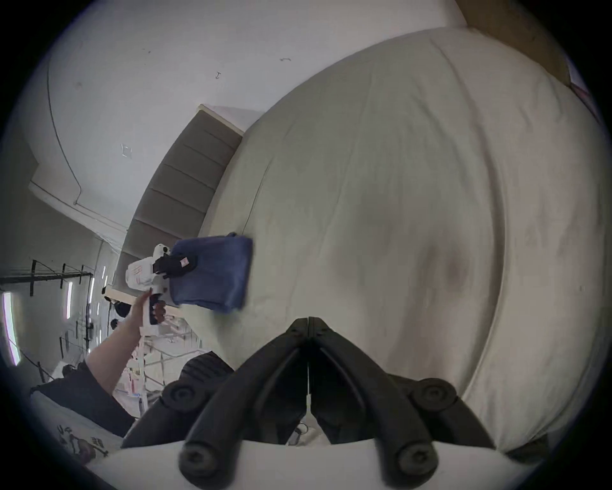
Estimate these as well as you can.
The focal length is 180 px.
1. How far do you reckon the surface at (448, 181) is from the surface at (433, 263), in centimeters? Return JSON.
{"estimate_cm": 9.9}
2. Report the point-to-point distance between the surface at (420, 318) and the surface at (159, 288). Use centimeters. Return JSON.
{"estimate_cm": 52.1}
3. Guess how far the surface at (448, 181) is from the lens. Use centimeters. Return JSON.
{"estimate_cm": 15.8}
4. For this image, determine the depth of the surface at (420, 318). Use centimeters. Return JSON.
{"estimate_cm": 14.1}
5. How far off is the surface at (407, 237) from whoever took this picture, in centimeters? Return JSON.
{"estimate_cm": 17.7}
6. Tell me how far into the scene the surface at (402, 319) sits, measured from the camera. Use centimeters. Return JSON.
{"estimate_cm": 15.3}
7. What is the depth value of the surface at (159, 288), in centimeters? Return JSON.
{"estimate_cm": 34.9}
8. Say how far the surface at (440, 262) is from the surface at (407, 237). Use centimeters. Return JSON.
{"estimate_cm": 4.6}
